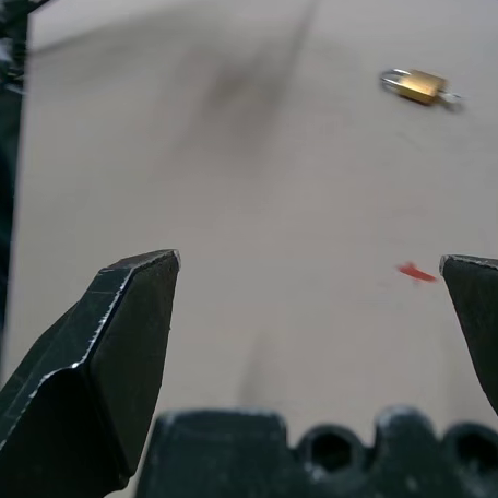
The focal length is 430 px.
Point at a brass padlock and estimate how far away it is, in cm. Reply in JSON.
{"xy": [423, 87], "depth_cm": 26.3}
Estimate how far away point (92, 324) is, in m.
0.063
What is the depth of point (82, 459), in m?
0.061
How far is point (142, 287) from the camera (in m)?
0.077
